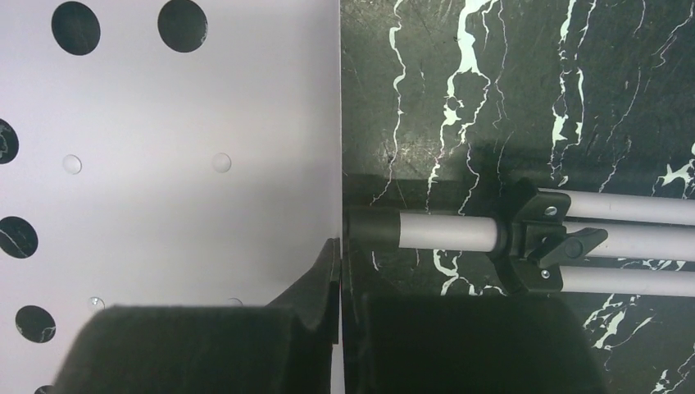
(1) Is the spot at (645, 151) at less than 4 inches from the camera?
Solution: No.
(2) Is the spot at (68, 208) at less than 3 inches from the camera?
Solution: No.
(3) Is the spot at (442, 119) at less than 10 inches from the camera?
Solution: Yes.
(4) Is the spot at (460, 25) at less than 4 inches from the camera?
Solution: No.
(5) Is the spot at (137, 194) at less than 13 inches from the camera?
Solution: Yes.
